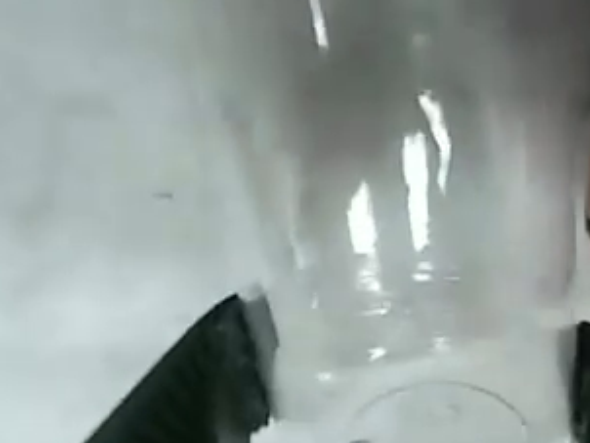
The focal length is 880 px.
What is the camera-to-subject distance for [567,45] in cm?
12.2

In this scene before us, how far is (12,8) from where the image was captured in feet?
0.402

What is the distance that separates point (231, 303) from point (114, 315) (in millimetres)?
18

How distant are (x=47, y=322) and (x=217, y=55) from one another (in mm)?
50

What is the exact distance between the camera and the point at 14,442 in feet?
0.488

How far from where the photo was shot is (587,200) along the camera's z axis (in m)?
0.131

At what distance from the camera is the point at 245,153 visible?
0.129 metres

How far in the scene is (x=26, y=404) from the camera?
14.6 cm

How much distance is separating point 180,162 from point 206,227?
0.035ft

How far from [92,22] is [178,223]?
0.031 meters

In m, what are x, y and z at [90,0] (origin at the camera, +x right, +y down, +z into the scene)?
(-0.026, -0.029, 0.122)

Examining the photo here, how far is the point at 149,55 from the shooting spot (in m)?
0.125

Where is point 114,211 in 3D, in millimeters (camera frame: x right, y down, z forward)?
(-26, -1, 134)

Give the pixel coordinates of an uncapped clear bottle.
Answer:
[417,129]

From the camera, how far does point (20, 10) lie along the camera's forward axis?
123mm
